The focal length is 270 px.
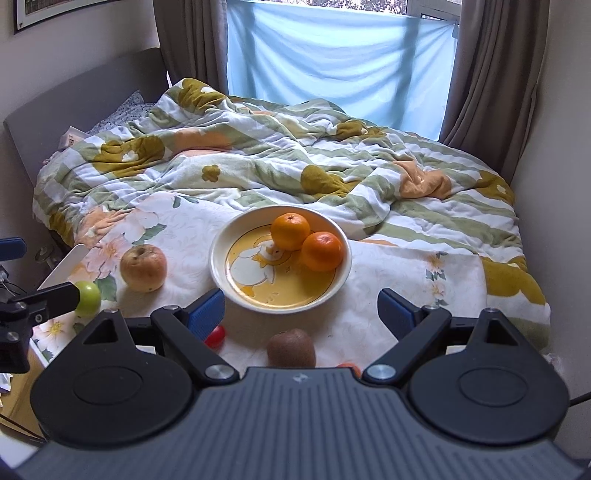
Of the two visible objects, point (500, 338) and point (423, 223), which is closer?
point (500, 338)

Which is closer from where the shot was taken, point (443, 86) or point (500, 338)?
point (500, 338)

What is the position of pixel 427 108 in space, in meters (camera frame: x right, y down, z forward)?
(0.708, -0.651, 1.302)

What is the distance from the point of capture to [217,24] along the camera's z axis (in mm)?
1154

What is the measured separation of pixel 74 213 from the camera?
76.6 cm

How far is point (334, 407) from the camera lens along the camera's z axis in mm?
46

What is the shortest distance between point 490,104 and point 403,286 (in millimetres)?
1192

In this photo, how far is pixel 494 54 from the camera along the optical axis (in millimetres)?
817

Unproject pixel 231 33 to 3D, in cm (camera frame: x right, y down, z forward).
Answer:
(-40.1, -115.0, 131.2)

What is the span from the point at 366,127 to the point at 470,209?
638 millimetres

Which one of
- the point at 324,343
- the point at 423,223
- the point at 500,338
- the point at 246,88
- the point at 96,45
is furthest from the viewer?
the point at 246,88

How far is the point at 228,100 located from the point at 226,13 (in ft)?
2.151

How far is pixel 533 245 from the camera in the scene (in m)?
0.779

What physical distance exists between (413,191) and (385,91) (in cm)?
80.3

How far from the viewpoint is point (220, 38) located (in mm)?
1228

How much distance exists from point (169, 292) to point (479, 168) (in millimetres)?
1202

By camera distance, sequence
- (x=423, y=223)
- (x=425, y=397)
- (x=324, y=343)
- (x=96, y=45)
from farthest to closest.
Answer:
1. (x=96, y=45)
2. (x=423, y=223)
3. (x=324, y=343)
4. (x=425, y=397)

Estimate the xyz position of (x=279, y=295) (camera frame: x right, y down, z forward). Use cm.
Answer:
(-2.6, 9.2, 36.1)

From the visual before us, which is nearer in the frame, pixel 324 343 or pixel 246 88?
pixel 324 343

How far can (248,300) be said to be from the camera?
0.347m

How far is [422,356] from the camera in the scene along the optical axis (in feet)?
0.207

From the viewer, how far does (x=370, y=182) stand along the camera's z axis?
792 millimetres

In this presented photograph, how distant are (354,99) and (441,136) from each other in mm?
526
